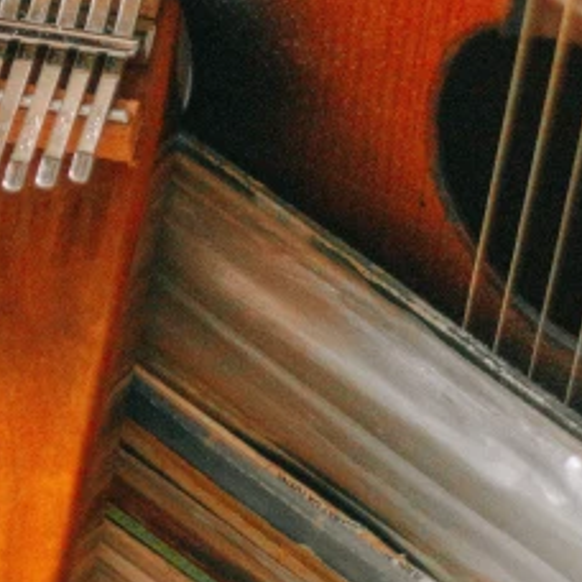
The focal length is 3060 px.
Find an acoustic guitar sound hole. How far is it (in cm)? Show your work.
Position in the image: (555, 177)
Edge pixels: (493, 31), (570, 340)
Apparent size = sqrt((570 - 493)^2 + (340 - 31)^2) = 318 px
Real size: about 7.8 cm
Distance = focal length * real size / apparent size = 3060 * 7.8 / 318 = 75.1 cm
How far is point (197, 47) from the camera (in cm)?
74.1
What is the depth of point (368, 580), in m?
0.697
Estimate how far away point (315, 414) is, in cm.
71.7
